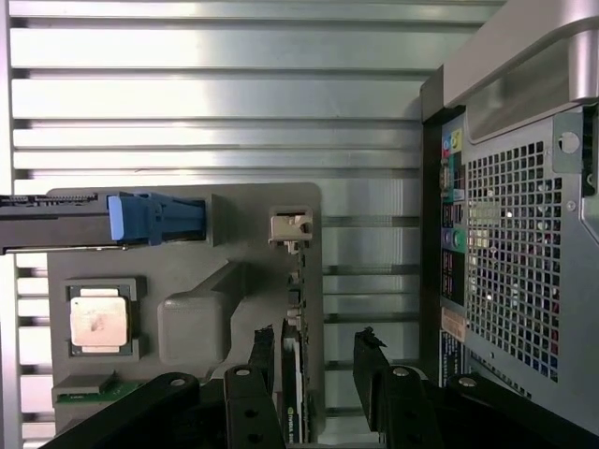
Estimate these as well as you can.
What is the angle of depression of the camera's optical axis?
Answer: Around 88°.
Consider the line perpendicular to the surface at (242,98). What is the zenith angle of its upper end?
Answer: Around 0°.
